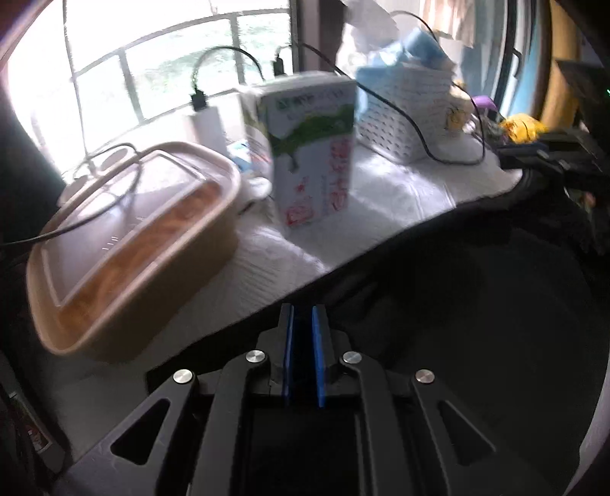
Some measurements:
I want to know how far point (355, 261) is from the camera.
142 millimetres
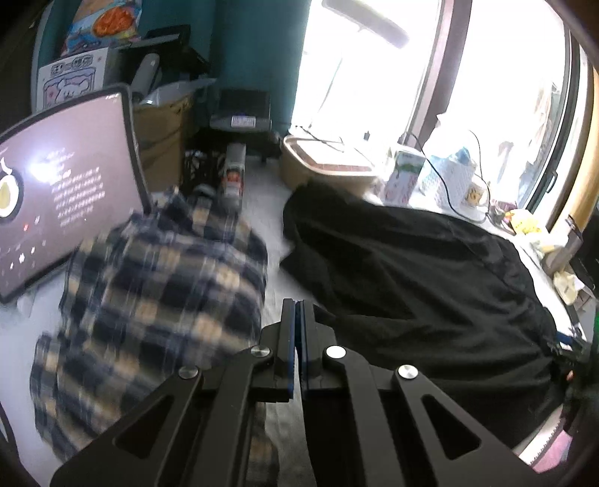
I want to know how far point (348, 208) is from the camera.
291 millimetres
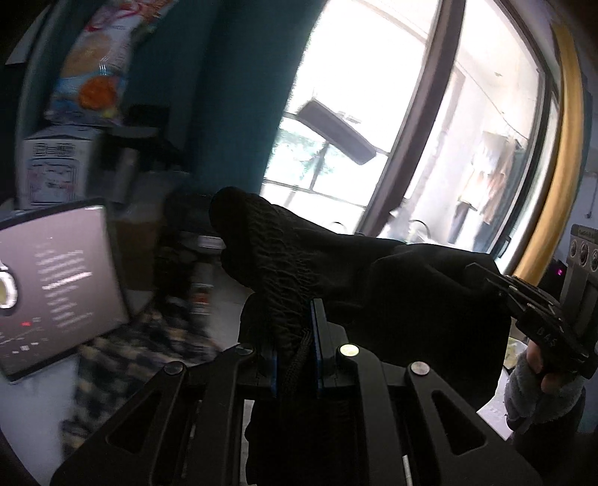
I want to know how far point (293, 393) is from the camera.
88 millimetres
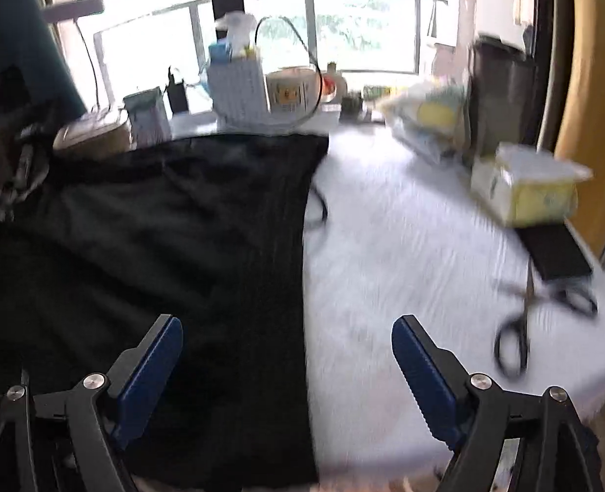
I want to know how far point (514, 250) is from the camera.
226 millimetres
